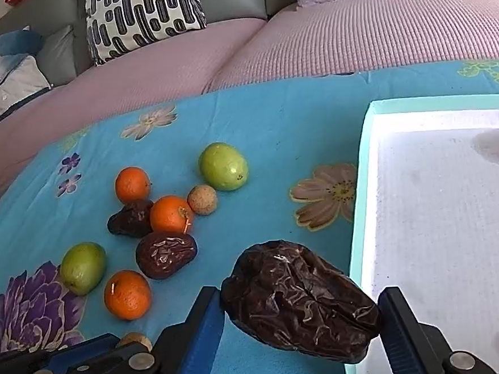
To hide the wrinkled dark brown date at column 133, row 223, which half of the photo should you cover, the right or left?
left
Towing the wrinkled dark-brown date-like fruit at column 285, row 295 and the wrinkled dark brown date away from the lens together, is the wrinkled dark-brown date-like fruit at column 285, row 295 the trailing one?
yes
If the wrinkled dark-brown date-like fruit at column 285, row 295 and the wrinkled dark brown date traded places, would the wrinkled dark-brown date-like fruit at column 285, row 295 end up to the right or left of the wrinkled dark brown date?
left
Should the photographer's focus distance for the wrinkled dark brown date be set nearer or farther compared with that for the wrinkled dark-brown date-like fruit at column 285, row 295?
farther
